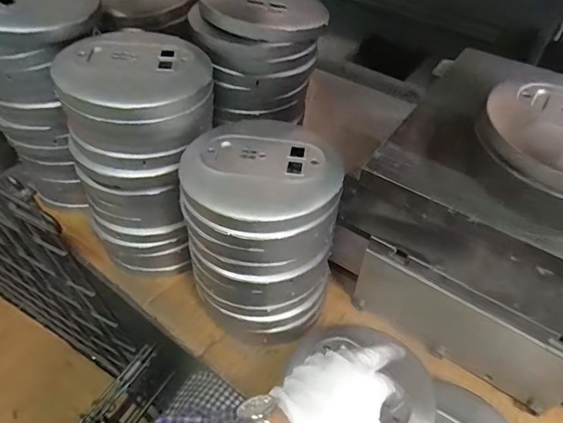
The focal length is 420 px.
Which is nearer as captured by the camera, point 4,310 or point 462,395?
point 462,395

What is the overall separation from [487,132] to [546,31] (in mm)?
455

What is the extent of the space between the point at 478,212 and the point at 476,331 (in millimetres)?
148

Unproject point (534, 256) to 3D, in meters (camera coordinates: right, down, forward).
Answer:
(0.183, 0.032, 0.303)

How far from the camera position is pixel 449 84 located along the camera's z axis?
16.42 inches

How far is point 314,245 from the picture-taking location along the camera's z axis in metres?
0.36

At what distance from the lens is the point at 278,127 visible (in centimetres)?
39.2

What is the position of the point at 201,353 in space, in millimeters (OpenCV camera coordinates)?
(-83, 146, 432)

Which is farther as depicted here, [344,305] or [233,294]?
[344,305]

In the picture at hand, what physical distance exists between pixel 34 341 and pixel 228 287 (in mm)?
992

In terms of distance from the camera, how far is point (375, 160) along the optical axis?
0.35m

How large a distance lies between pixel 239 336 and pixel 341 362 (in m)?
0.15

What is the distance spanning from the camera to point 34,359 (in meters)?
1.10

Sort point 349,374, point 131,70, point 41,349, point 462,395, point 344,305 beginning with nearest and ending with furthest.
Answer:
point 349,374 < point 131,70 < point 462,395 < point 344,305 < point 41,349

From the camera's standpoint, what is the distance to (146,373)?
729mm

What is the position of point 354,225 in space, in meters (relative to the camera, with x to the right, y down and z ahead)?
(0.071, 0.014, 0.408)

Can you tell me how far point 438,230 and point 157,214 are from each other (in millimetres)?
279

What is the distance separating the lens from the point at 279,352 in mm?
433

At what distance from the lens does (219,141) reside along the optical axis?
1.193 ft

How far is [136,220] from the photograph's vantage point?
44.8 centimetres

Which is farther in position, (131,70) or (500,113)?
(131,70)

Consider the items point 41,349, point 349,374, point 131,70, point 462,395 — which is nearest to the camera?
point 349,374

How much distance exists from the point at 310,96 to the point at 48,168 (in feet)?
1.19
